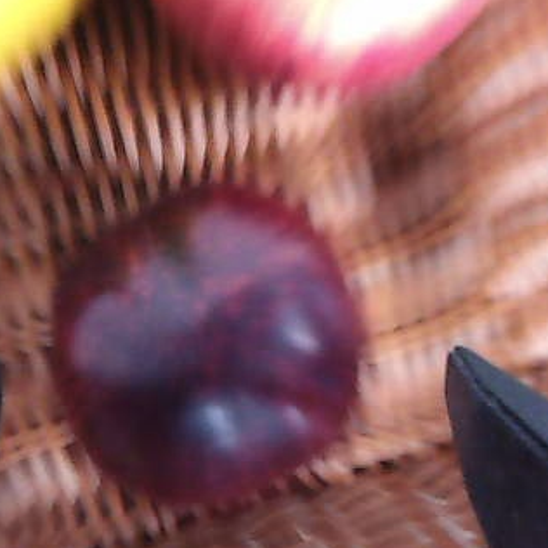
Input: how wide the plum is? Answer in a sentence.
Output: To grasp the plum, the gripper must open about 5.7cm.
